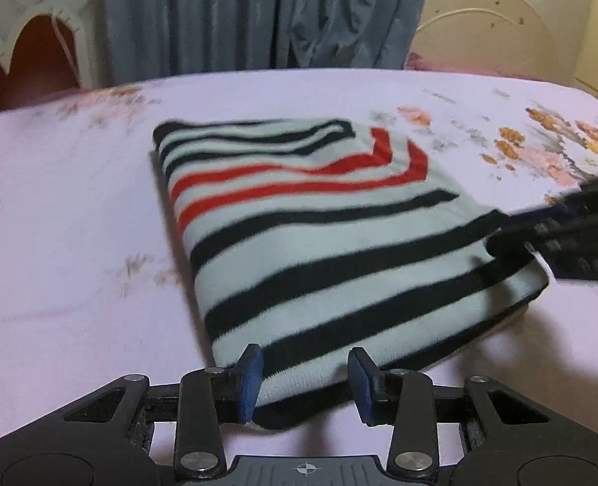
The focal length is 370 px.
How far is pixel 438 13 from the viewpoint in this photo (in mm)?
1580

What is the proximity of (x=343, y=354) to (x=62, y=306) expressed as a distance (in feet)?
0.56

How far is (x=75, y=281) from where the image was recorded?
0.678ft

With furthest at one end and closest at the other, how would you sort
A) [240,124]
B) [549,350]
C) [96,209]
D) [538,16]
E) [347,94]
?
[538,16] > [347,94] > [240,124] > [96,209] > [549,350]

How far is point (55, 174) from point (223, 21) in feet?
4.33

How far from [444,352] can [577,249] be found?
0.293 feet

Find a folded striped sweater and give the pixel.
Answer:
(316, 242)

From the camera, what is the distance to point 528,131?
50.5 centimetres

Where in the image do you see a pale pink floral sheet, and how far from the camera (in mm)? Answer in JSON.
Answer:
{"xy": [37, 233], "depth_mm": 227}

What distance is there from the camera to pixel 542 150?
0.45m

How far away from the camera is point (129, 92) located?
445 millimetres

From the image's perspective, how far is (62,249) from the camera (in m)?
0.22

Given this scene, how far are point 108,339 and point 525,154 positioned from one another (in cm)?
51.7

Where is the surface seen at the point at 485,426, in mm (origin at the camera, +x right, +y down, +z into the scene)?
(41, 40, 66)

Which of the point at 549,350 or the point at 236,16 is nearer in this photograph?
the point at 549,350

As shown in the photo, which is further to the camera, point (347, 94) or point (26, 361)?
point (347, 94)

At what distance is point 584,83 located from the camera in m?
2.13

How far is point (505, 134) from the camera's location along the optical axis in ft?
1.54

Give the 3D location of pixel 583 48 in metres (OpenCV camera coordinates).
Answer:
(2.288, -1.651, 2.003)
